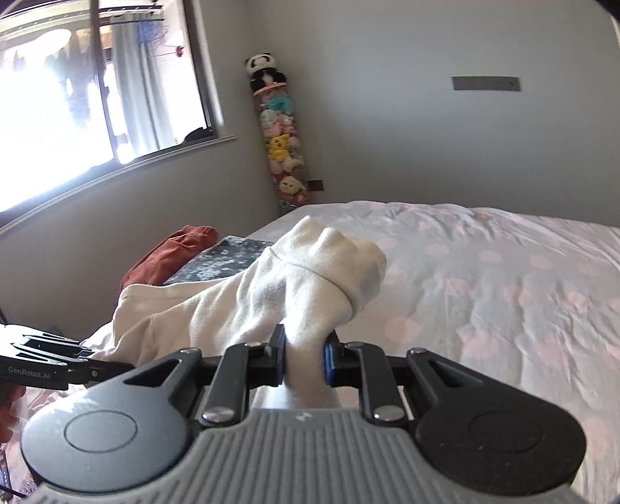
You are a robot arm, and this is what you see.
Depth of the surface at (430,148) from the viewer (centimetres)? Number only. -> 158.6
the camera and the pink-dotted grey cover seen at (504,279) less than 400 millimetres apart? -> No.
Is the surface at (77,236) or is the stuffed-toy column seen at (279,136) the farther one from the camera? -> stuffed-toy column seen at (279,136)
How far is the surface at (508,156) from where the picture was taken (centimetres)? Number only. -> 130.3
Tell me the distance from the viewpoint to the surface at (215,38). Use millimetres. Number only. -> 1586
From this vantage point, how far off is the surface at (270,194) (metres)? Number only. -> 2.246
